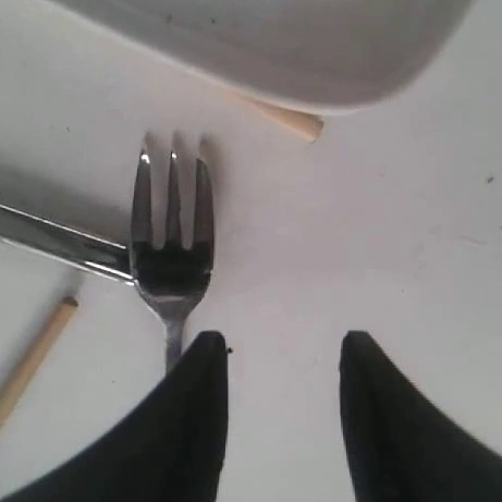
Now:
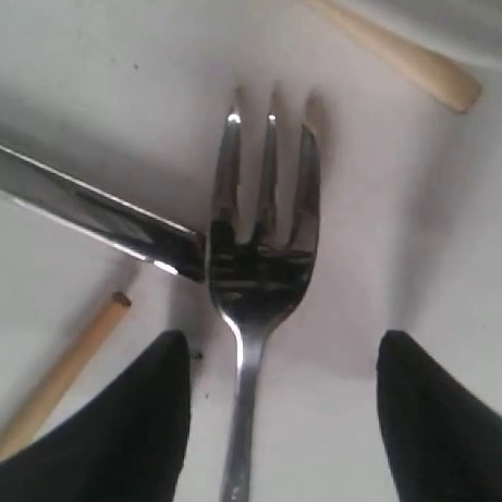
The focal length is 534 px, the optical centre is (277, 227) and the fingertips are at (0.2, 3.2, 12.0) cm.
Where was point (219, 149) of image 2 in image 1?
[135, 182]
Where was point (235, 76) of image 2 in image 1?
[144, 127]
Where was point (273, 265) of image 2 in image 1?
[182, 264]
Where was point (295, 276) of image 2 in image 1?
[200, 271]
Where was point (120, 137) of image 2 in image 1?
[58, 179]
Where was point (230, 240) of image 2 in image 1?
[149, 249]
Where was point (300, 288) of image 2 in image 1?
[200, 278]
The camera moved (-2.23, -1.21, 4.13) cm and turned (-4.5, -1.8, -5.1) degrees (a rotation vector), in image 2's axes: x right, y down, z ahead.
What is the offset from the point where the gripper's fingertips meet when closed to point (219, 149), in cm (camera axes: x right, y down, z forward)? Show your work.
In image 1: (135, 182)
Lens distortion: small
Corrected for the turn = (135, 182) rotated by (4.5, 1.8, 5.1) degrees = (158, 128)
Disparity in x = 158 − 219 = -61 px
Pixels from centre = 158 − 277 = -119 px
Depth = (focal length × move right − pixels from centre × move ahead) / disparity = (534 × (-2.23) − (-119) × 4.13) / (-61) = (-1190.82 − (-491.47)) / (-61) = -699.35 / (-61) = 11.5 cm
Right of the camera = (x − centre x) × depth / focal length = (219 − 277) × 11.5 / 534 = -1.2 cm
Down from the camera = (y − centre y) × depth / focal length = (149 − 227) × 11.5 / 534 = -1.7 cm
From the fingertips = (right, down, depth) − fingertips = (-1.2, -1.7, 11.5) − (0.2, 3.2, 12.0) = (-1.4, -4.9, -0.5) cm
Would the fingertips close on that exact spot? no
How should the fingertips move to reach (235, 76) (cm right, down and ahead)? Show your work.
In image 1: (144, 127)
Lens distortion: small
Corrected for the turn = (144, 127) rotated by (4.5, 1.8, 5.1) degrees = (171, 73)
Disparity in x = 171 − 235 = -64 px
Pixels from centre = 171 − 277 = -106 px
Depth = (focal length × move right − pixels from centre × move ahead) / disparity = (534 × (-2.23) − (-106) × 4.13) / (-64) = (-1190.82 − (-437.78)) / (-64) = -753.04 / (-64) = 11.8 cm
Right of the camera = (x − centre x) × depth / focal length = (235 − 277) × 11.8 / 534 = -0.9 cm
Down from the camera = (y − centre y) × depth / focal length = (76 − 227) × 11.8 / 534 = -3.3 cm
From the fingertips = (right, down, depth) − fingertips = (-0.9, -3.3, 11.8) − (0.2, 3.2, 12.0) = (-1.1, -6.5, -0.2) cm
Would the fingertips close on that exact spot? no
